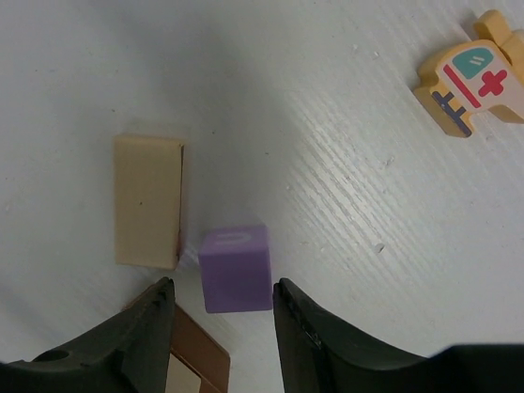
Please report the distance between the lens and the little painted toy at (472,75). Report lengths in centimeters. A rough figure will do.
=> 14
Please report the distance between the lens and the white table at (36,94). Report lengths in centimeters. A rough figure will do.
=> 16
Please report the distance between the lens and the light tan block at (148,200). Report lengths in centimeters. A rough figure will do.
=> 16
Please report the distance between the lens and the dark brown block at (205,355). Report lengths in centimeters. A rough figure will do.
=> 18
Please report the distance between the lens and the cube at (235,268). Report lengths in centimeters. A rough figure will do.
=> 15
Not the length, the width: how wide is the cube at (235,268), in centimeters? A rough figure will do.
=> 3
